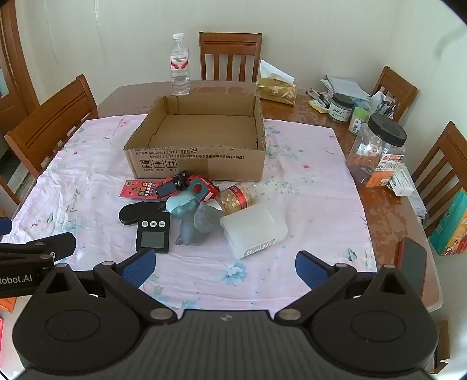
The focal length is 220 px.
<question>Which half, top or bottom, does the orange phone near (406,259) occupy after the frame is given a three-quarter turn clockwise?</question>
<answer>top</answer>
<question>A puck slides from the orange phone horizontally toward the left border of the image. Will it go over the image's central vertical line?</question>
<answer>yes</answer>
